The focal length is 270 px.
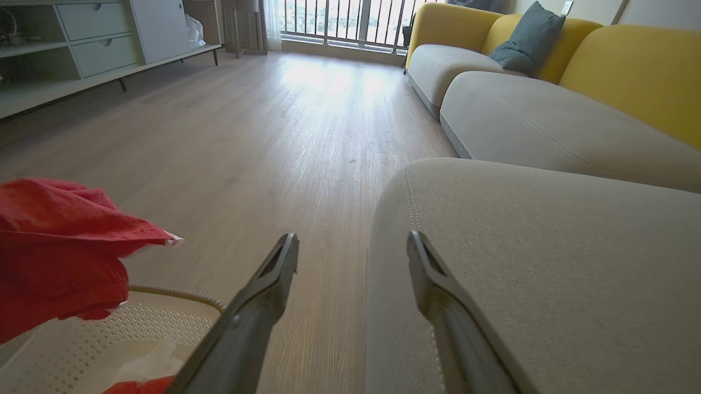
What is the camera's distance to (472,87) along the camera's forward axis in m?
1.234

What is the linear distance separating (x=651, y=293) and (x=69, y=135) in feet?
5.774

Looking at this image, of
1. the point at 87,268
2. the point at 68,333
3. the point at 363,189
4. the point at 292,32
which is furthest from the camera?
the point at 292,32

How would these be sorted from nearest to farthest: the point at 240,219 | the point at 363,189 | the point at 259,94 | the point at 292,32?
the point at 240,219 → the point at 363,189 → the point at 259,94 → the point at 292,32

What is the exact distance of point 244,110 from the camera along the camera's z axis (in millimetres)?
1544

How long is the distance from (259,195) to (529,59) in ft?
5.415

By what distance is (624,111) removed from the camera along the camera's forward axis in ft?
3.389

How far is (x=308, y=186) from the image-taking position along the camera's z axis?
38.96 inches

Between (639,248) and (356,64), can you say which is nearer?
(639,248)

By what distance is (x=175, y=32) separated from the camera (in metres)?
1.683

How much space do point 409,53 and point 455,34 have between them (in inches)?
17.60

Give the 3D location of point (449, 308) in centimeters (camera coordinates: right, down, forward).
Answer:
(2.7, 3.0, 7.3)

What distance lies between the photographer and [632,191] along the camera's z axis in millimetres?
415

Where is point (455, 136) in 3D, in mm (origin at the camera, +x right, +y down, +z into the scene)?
(515, -299, 1321)

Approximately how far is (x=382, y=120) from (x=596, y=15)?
146.4cm

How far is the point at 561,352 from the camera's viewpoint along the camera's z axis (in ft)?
0.663

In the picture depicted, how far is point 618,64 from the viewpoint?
1.100 meters

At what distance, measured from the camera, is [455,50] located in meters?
2.045

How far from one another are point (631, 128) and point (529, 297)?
875 millimetres

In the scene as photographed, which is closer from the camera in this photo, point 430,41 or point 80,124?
point 80,124

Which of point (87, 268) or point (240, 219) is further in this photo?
point (240, 219)

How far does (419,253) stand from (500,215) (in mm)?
292

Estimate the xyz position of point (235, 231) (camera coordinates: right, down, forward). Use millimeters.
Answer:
(-320, 95, 765)
